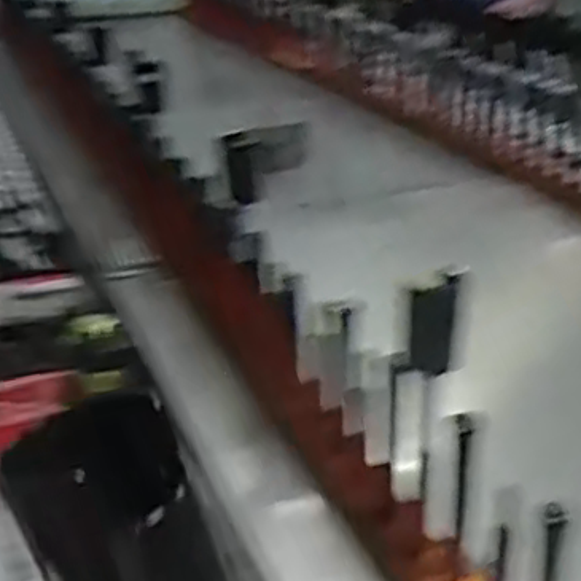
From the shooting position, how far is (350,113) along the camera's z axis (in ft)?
6.935

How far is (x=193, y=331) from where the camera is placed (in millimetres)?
1235

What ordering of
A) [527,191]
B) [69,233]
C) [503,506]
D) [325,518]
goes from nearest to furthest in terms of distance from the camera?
[503,506] → [325,518] → [527,191] → [69,233]

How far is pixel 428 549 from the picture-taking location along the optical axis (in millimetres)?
706

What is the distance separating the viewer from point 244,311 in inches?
45.84

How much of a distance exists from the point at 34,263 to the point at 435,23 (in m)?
1.417

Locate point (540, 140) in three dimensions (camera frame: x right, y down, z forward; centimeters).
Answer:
(46.5, -27.8, 177.0)

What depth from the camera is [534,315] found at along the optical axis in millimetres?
1428

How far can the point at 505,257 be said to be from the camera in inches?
59.84

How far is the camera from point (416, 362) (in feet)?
2.163

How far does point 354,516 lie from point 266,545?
0.100 meters

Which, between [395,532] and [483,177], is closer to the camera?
[395,532]

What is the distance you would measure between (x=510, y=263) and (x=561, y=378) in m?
0.236

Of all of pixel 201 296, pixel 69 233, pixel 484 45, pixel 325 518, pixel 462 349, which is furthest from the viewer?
pixel 484 45

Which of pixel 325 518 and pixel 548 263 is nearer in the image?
pixel 325 518

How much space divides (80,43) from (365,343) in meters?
1.648

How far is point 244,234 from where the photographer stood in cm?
105.4

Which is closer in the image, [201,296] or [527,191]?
[201,296]

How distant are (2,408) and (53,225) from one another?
2.092ft

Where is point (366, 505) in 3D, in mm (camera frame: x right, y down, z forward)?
(63, 178, 785)

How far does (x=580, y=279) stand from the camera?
142.0 cm

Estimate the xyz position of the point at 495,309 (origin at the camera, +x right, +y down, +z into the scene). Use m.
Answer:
(0.315, 0.029, 1.456)

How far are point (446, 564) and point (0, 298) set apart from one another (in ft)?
3.118
